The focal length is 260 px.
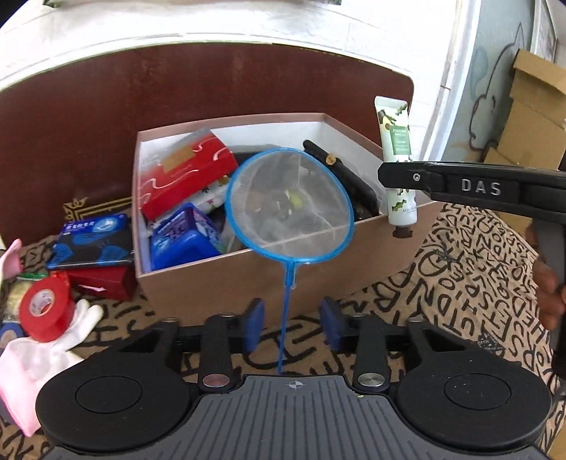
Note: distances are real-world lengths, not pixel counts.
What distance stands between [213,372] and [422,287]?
1.045 feet

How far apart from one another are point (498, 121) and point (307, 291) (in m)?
1.38

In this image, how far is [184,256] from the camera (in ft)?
0.67

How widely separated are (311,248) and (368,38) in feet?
1.70

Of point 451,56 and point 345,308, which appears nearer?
point 345,308

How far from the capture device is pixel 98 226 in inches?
11.36

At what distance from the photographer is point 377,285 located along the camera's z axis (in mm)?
312

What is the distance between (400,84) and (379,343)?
0.58m

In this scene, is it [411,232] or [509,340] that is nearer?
[411,232]

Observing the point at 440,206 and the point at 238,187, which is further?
the point at 440,206

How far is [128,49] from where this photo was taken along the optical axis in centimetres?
22.2

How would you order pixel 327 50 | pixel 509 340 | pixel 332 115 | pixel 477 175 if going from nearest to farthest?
pixel 477 175
pixel 509 340
pixel 327 50
pixel 332 115

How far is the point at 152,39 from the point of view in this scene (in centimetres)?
24.7

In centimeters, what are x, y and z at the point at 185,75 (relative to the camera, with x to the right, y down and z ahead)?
(-15.0, -22.8, 28.9)

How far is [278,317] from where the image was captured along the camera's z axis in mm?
245

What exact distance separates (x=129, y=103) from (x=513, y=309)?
64.0cm

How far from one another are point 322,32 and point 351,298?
0.45 m

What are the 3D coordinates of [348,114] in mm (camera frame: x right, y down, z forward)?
(105, -246, 465)

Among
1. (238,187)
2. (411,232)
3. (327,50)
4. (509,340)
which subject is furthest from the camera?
(327,50)

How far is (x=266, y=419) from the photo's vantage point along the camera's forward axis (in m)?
0.05

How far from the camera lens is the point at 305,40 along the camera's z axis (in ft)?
1.20

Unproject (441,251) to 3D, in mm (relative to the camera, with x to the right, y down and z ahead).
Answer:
(237, 16, 380)

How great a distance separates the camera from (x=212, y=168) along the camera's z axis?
0.758 ft
